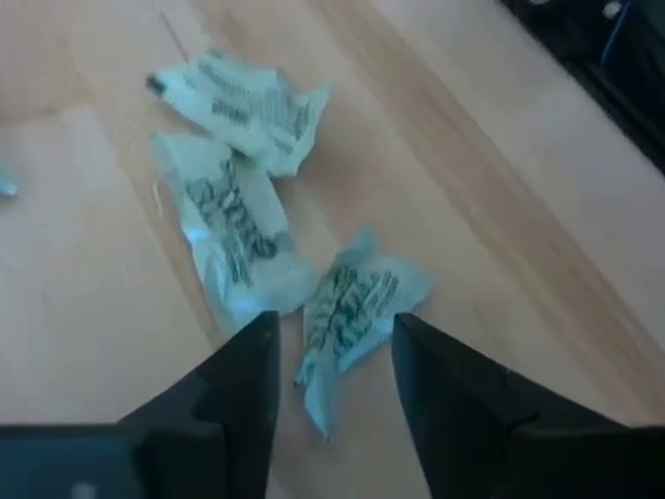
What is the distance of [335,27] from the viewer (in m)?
0.174

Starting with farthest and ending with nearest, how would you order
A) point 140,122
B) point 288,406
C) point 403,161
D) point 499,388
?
point 403,161
point 140,122
point 288,406
point 499,388

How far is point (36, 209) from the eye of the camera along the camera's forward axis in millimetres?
110

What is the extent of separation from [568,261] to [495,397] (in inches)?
4.10

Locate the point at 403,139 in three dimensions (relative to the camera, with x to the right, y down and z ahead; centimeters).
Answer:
(2.4, -3.8, 15.8)

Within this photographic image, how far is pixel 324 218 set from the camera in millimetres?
133

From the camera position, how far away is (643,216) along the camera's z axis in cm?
17.5

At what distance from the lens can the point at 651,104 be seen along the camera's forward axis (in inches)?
7.58

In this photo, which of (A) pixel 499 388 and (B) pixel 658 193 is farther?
(B) pixel 658 193

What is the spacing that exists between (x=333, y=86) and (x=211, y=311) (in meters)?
0.093

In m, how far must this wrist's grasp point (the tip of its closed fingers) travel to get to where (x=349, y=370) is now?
0.012

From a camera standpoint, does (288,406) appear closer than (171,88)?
Yes

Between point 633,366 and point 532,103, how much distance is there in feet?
0.343

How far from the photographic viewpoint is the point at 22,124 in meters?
0.120

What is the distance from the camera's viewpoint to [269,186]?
0.416 feet

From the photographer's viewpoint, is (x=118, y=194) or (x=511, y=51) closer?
(x=118, y=194)

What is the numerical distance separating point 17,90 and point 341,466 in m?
0.137

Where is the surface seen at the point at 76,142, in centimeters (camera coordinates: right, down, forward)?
(-7.3, -3.1, 12.2)

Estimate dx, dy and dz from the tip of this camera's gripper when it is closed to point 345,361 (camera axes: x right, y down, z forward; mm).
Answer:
(2, 7, 0)

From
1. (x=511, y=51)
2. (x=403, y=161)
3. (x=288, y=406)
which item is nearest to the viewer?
(x=288, y=406)

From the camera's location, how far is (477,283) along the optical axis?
139mm

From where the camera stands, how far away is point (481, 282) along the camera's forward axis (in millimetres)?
140

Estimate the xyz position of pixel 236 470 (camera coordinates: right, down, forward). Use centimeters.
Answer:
(-1.3, 3.1, 6.1)

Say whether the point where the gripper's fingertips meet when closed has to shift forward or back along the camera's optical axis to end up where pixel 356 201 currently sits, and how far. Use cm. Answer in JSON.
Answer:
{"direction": "forward", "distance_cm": 3.0}

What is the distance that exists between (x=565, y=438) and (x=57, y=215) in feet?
0.388

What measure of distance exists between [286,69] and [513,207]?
92mm

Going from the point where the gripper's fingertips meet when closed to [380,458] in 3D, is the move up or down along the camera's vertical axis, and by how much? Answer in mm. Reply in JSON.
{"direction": "down", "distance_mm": 30}
